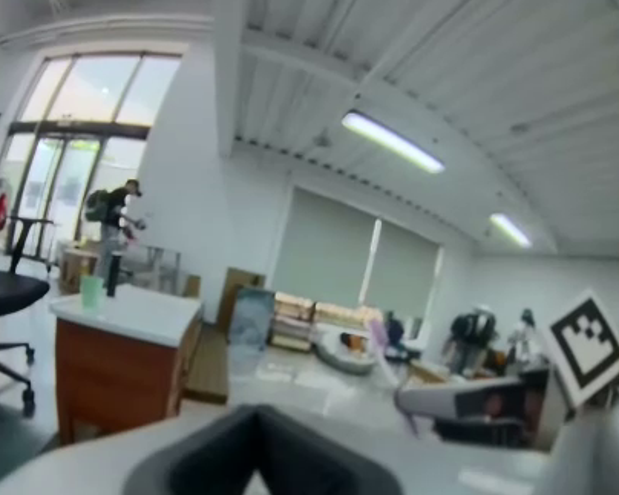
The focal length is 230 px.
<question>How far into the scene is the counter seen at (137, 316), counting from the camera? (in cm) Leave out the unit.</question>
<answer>55</answer>
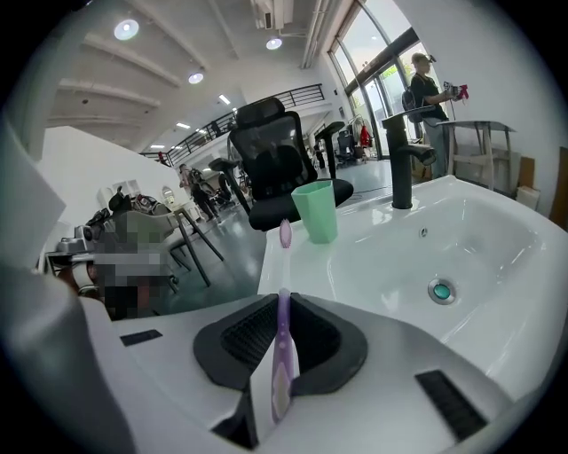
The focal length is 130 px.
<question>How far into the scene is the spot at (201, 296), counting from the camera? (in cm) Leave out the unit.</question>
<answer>86</answer>
